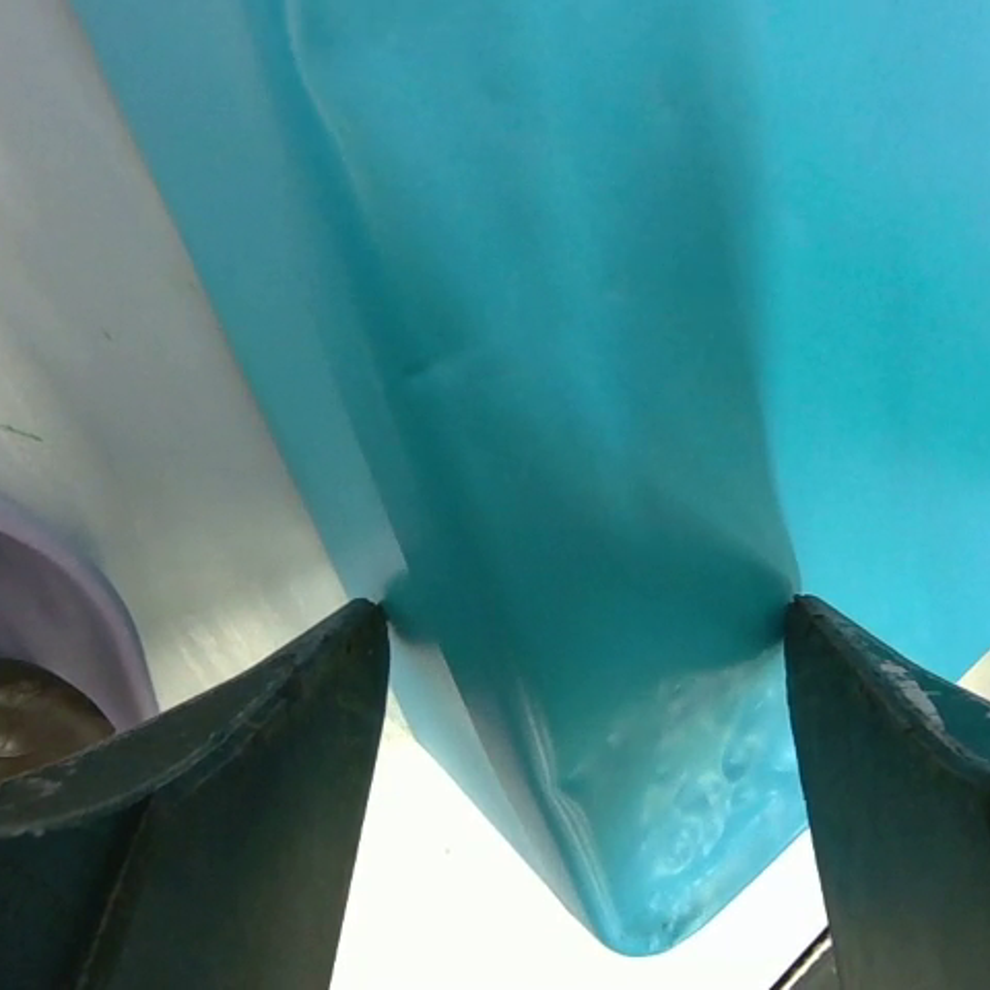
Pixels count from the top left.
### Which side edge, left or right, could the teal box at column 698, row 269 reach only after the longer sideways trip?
left

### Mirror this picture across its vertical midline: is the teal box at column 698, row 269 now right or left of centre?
left

